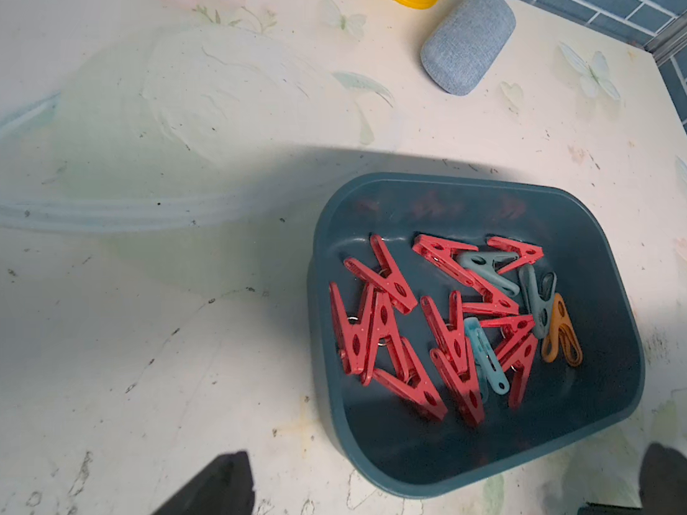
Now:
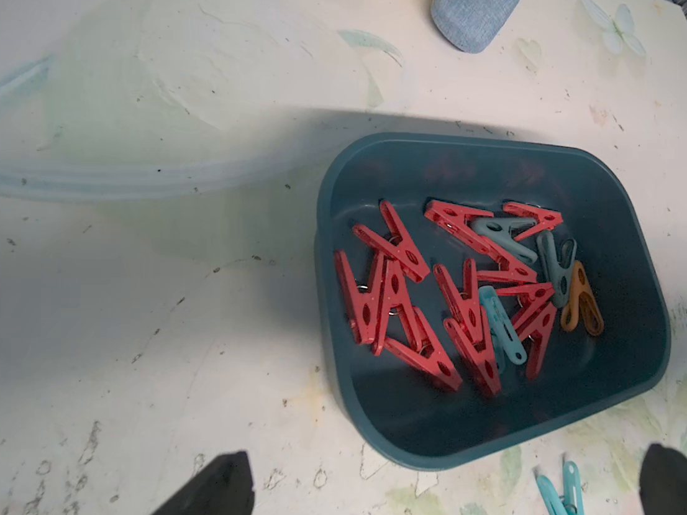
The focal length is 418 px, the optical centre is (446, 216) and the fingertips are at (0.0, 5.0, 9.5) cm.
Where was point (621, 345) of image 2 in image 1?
[599, 375]
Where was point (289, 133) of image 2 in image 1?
[285, 169]
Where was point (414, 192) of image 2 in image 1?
[402, 227]
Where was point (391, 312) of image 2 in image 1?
[379, 343]
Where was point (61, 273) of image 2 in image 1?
[60, 303]
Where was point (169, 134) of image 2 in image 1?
[169, 169]
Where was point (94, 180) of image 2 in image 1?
[95, 213]
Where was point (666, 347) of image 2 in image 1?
[641, 378]
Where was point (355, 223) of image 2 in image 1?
[346, 256]
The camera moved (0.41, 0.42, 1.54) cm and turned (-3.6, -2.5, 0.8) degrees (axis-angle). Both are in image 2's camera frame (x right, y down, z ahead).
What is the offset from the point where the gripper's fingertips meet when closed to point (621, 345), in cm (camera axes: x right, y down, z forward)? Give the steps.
Match in image 1: (599, 375)
Lens distortion: small
With the camera's turn undone = (599, 375) rotated by (3.6, 2.5, -0.8) degrees = (618, 346)
Parallax in x = 618 - 621 = -3 px, too small to triangulate
Depth ≈ 31.6 cm
Right of the camera ≈ 13.3 cm
Down from the camera ≈ 9.0 cm
From the fingertips = (right, down, depth) - fingertips = (13.3, 9.0, 31.6) - (0.0, 5.0, 9.5) = (13.3, 4.0, 22.1) cm
Is that point where the fingertips would close? no
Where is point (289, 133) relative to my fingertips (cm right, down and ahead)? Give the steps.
Match in image 1: (285, 169)
Lens distortion: small
With the camera's turn undone = (285, 169) rotated by (3.6, 2.5, -0.8) degrees = (303, 145)
Parallax in x = 303 - 289 = 14 px
Pixels from centre = 303 - 446 = -143 px
Depth = (focal length × move right - pixels from centre × move ahead) / parallax = (418 × 0.41 - (-143) × 1.54) / 14 = (171.38 - (-220.22)) / 14 = 391.6 / 14 = 28.0 cm
Right of the camera ≈ -10.5 cm
Down from the camera ≈ -5.2 cm
From the fingertips = (right, down, depth) - fingertips = (-10.5, -5.2, 28.0) - (0.0, 5.0, 9.5) = (-10.5, -10.2, 18.5) cm
Is that point where the fingertips would close? no
